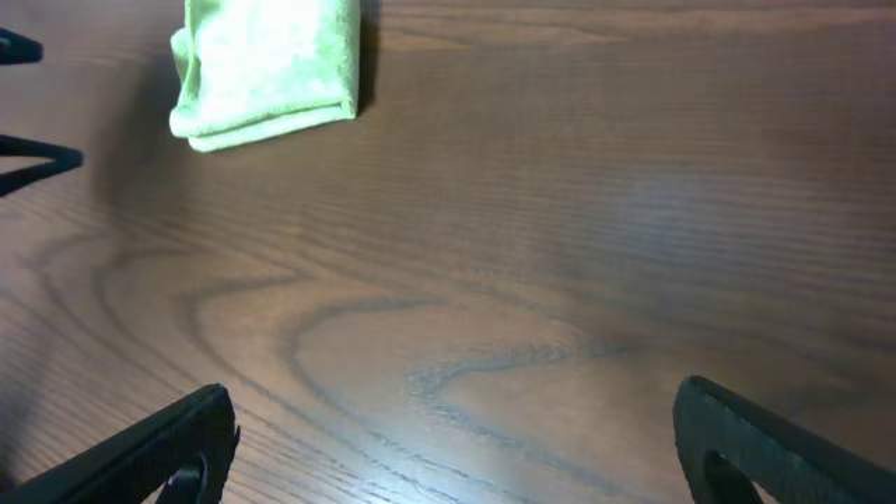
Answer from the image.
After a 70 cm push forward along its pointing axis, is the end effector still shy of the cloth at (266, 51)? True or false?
false

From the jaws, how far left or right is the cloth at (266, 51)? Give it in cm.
12.8 cm left

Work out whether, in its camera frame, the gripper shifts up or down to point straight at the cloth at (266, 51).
up

